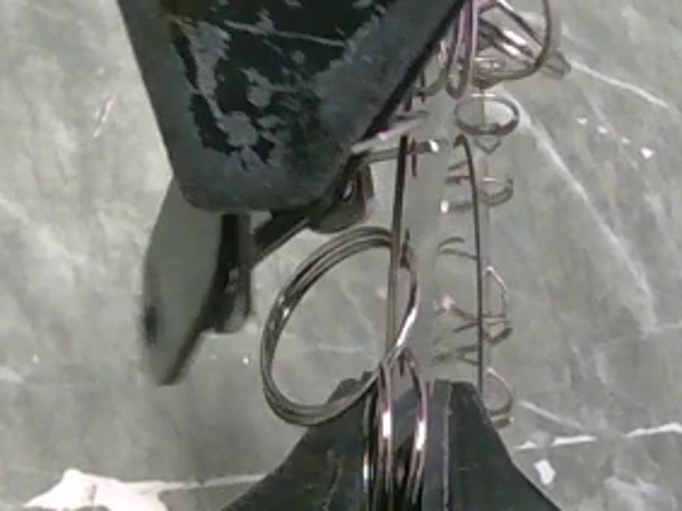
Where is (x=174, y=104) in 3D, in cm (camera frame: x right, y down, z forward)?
(-1.4, -1.3, 9.1)

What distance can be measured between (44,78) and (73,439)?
0.314 ft

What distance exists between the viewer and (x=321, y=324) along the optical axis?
30.2 centimetres

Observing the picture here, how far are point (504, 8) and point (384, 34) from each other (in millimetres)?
287

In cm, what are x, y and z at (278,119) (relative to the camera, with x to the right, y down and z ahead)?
(-0.5, -1.2, 9.0)

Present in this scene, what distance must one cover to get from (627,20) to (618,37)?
0.035 ft

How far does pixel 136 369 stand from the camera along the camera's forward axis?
0.905 ft

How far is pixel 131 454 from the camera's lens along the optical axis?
0.886ft

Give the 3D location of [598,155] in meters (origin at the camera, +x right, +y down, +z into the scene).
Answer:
(0.092, -0.036, 0.366)

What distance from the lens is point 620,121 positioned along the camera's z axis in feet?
1.229

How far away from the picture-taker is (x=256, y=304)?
0.962 ft

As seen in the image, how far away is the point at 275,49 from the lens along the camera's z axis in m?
0.087

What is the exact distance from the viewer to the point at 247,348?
0.290 m

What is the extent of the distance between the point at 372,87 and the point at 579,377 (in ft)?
0.874

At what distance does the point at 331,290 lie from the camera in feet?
1.006

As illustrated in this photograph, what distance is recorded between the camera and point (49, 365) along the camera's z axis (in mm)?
268

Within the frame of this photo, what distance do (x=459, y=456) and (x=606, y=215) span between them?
0.266 metres

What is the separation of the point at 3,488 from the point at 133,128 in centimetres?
10.0
